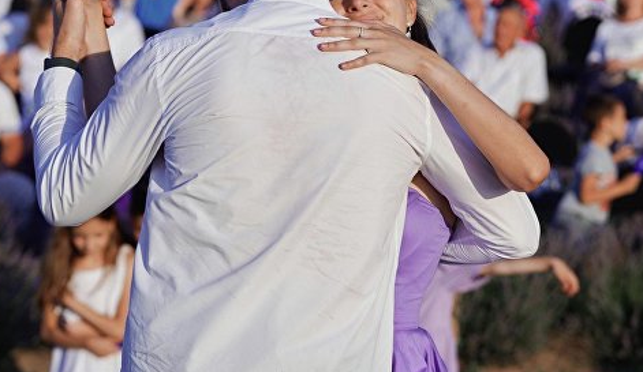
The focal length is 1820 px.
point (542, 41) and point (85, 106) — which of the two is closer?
point (85, 106)

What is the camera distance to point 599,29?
1254cm

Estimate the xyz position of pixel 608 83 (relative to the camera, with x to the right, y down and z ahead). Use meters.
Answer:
(1.90, -0.68, 11.99)

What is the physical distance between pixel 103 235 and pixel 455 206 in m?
3.91

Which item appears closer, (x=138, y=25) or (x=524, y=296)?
(x=524, y=296)

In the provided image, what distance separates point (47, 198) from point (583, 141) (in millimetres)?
8306

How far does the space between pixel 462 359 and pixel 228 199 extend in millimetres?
6048

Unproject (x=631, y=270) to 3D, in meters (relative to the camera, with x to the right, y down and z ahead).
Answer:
(1.61, 0.44, 9.44)

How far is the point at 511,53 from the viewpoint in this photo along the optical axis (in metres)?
11.6

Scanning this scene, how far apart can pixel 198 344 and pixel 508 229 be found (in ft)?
2.30

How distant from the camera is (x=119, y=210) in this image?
9383mm

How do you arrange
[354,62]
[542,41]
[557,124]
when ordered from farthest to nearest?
1. [542,41]
2. [557,124]
3. [354,62]

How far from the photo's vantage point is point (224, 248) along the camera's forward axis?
3.23 metres

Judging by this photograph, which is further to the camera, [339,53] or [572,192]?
[572,192]

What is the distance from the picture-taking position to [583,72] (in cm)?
1274

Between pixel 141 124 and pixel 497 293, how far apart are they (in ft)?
20.2

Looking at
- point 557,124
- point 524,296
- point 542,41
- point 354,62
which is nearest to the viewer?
point 354,62

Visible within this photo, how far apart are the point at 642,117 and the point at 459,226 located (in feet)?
26.6

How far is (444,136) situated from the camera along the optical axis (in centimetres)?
341

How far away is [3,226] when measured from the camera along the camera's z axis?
33.2 ft

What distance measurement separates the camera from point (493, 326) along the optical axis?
9.10 meters

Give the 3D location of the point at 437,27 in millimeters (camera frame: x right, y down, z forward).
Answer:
(783, -1068, 12240)

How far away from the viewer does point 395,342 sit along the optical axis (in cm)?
385
